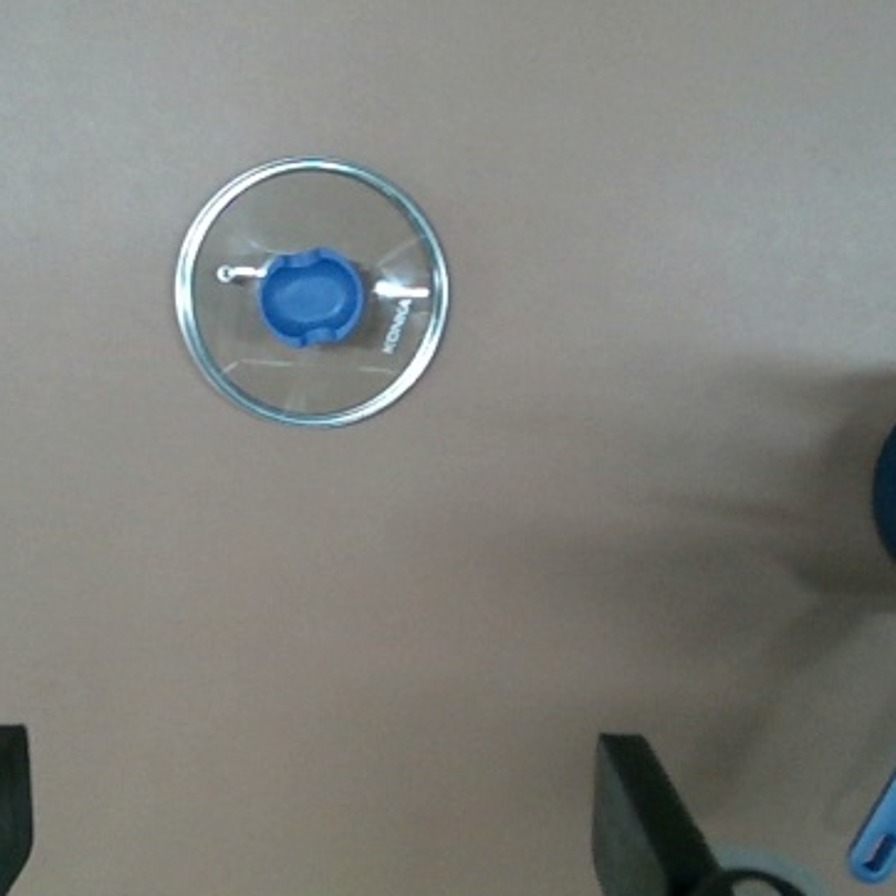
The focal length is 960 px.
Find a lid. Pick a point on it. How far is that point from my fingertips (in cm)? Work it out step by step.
Where the fingertips would meet: pixel (313, 789), depth ≈ 16.4 cm
Lid: pixel (313, 278), depth ≈ 56.8 cm
Ahead = object depth − fingertip depth = 56.8 − 16.4 = 40.4 cm
Right of the fingertips ≈ -2.6 cm
Down from the fingertips ≈ -15.0 cm
Distance = √(ahead² + right² + down²) = √(40.4² + (-2.6)² + (-15.0)²) = 43.2 cm
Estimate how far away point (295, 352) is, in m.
0.627
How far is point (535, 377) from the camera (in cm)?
63.4
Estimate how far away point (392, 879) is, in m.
0.693
